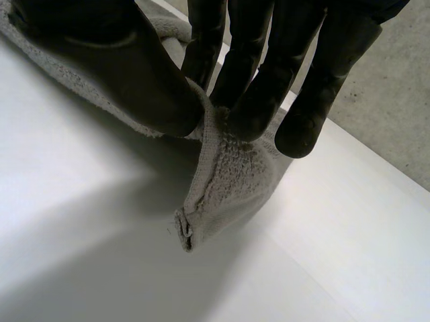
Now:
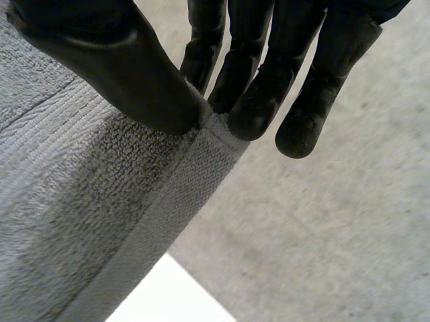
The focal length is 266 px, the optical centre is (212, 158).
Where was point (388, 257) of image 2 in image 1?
out of view
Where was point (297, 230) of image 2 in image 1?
out of view
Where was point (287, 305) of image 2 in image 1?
out of view
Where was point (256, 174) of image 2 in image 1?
out of view
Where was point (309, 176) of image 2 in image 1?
out of view
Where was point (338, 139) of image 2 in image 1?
out of view
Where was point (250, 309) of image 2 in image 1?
out of view
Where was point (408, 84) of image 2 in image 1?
out of view
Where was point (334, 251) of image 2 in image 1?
out of view
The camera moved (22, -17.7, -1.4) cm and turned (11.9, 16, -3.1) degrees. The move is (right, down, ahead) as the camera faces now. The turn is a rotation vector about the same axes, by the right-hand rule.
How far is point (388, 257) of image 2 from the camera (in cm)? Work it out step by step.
Match in image 1: out of view, so can't triangulate
Depth: about 56.9 cm
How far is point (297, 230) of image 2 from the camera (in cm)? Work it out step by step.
Match in image 1: out of view, so can't triangulate
Depth: about 62.4 cm
